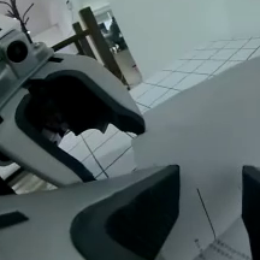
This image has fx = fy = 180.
Report the depth value at the spot at pixel column 231, row 44. Answer in centimeters. Roughly is fine. Use a full sentence.

The camera sees the spot at pixel column 231, row 44 at a depth of 42 cm.

Give the depth of the spot at pixel column 47, row 60 relative to the camera. Answer in centimeters. Roughly is fine. Use a full sentence.

The range from the camera to the spot at pixel column 47, row 60 is 17 cm.

Estimate the camera's range to the spot at pixel column 64, row 155. Answer in centimeters. Roughly is fine. Use a full sentence.

Measured from the camera, the spot at pixel column 64, row 155 is 13 cm away.

So how far away from us is the spot at pixel column 125, row 76 in this picture? Answer in centimeters. Roughly is fine. Use a full sentence.

The spot at pixel column 125, row 76 sits 314 cm from the camera.

Depth check: which is nearer the camera, the spot at pixel column 118, row 158 or the spot at pixel column 52, row 159? Use a full sentence.

Measured from the camera, the closer of the spot at pixel column 118, row 158 and the spot at pixel column 52, row 159 is the spot at pixel column 52, row 159.

Report the depth value at the spot at pixel column 135, row 47. Answer in centimeters. Roughly is fine. Use a full sentence.

The scene depth at the spot at pixel column 135, row 47 is 124 cm.

distance from the spot at pixel column 125, row 76 to the spot at pixel column 47, row 60? Answer in centimeters. Roughly is fine. Use a full sentence.

Going straight from the spot at pixel column 125, row 76 to the spot at pixel column 47, row 60 covers 308 cm.

